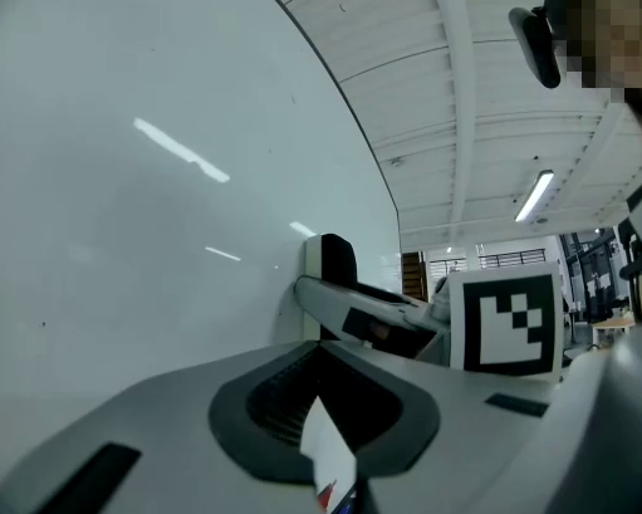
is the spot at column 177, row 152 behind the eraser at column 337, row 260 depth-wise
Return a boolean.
false
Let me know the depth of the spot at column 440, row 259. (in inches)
139.1 in
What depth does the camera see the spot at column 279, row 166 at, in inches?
7.4 in
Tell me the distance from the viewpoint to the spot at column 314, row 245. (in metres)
0.190 m
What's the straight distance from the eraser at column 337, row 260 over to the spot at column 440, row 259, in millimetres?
4138 mm
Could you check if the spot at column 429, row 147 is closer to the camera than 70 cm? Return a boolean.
false
